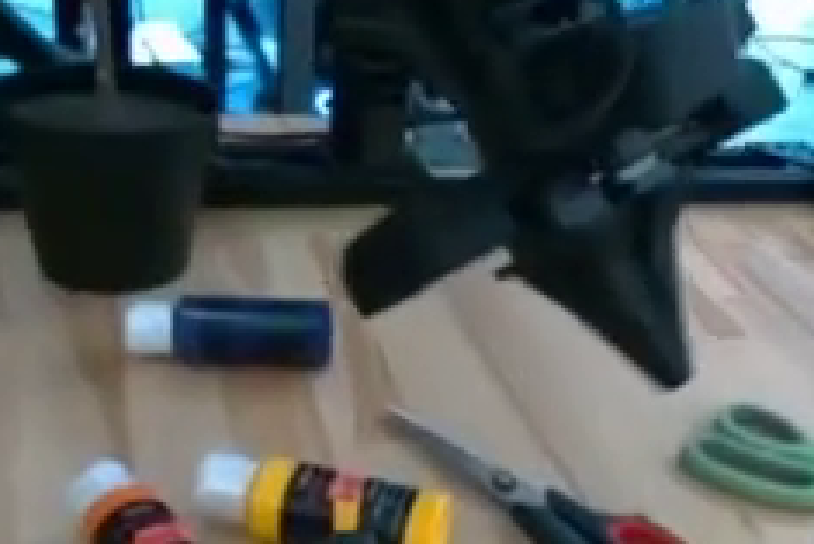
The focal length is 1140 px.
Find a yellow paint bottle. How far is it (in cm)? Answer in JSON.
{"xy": [289, 497], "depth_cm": 44.0}
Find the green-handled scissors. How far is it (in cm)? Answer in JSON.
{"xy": [749, 455], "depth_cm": 54.3}
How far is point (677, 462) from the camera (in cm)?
54.5
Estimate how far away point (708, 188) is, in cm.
85.5
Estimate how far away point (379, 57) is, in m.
0.719
